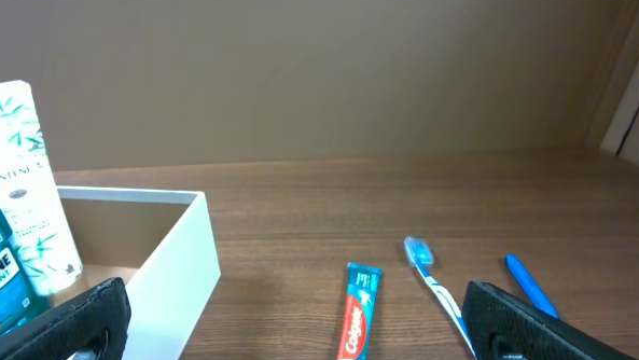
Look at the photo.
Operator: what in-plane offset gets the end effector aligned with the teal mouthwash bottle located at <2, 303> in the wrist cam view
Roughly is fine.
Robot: 0.23 metres left, then 0.13 metres down
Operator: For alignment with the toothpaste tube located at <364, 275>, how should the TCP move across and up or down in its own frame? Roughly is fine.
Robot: 0.06 metres right, then 0.17 metres down
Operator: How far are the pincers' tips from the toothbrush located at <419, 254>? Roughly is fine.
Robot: 0.31 metres
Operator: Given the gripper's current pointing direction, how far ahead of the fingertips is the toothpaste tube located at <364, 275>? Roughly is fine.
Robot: 0.20 metres
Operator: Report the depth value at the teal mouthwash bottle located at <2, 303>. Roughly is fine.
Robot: 0.26 metres
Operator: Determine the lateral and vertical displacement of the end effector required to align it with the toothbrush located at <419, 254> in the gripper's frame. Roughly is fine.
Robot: 0.12 metres right, then 0.17 metres down
